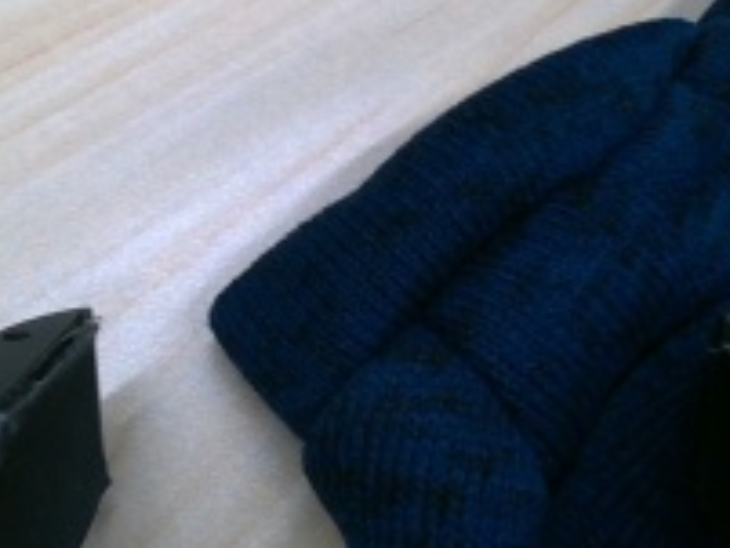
Operator: what is distance of the spot at pixel column 321, row 244 to the camera
Round it.
Robot: Around 10 centimetres.
Operator: closer one? the spot at pixel column 622, row 538 / the spot at pixel column 223, row 317
Robot: The spot at pixel column 622, row 538.
Operator: How far is the spot at pixel column 408, row 328 from me, looking through this camera? Round it.
Robot: Around 10 centimetres.
Operator: Give me the depth of the spot at pixel column 539, row 85. Round it.
Robot: Around 11 centimetres.
Operator: Please report the distance between the lens and the spot at pixel column 404, row 342. Round it.
Robot: Around 10 centimetres.
Operator: distance camera the spot at pixel column 317, row 513
Round it.
Robot: Around 11 centimetres.
Operator: What's the distance between the spot at pixel column 223, row 317 and the spot at pixel column 321, row 244? Round it.
Robot: Around 2 centimetres.
